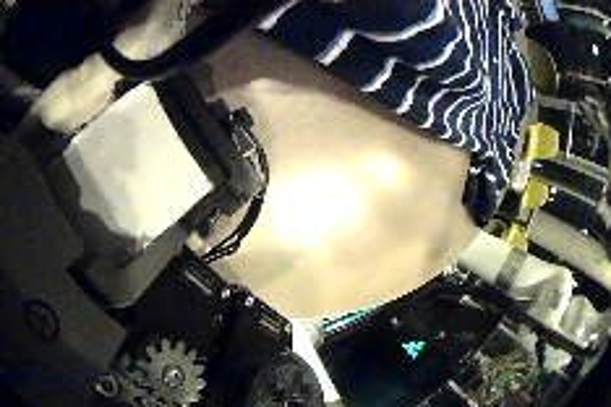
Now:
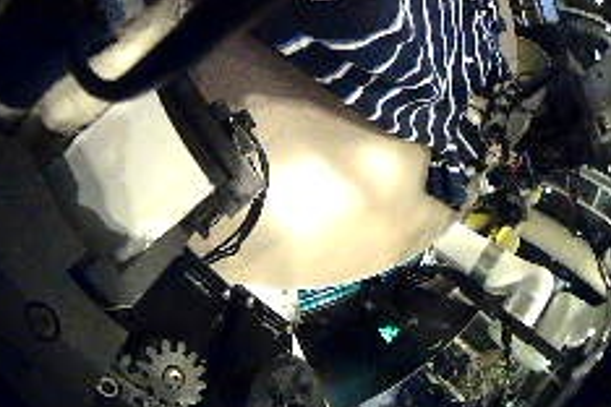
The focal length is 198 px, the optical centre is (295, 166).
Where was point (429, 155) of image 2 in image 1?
[467, 160]
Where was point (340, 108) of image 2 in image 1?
[387, 112]
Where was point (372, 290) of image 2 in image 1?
[397, 307]
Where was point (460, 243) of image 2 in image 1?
[484, 250]
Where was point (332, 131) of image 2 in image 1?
[381, 137]
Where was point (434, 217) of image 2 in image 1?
[465, 226]
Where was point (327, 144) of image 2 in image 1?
[376, 153]
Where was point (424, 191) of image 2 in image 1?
[458, 200]
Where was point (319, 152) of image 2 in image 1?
[367, 163]
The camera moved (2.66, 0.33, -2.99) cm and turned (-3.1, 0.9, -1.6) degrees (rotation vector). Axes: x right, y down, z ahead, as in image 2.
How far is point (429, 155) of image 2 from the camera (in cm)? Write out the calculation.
Match in image 1: (467, 160)
Lens distortion: too large to triangulate
Depth by eye ≈ 21.0 cm
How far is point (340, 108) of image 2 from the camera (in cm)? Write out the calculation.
Match in image 1: (387, 112)
Lens distortion: too large to triangulate
Depth by eye ≈ 15.1 cm
